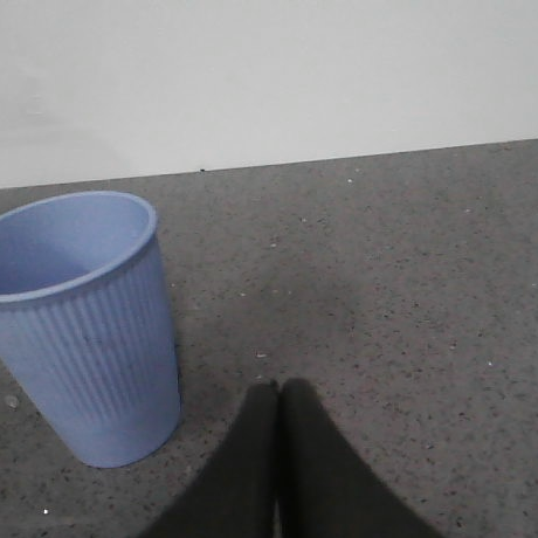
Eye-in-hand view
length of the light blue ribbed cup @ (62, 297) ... 12.1 cm.
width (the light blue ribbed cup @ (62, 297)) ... 7.1 cm.
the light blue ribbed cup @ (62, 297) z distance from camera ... 19.9 cm.
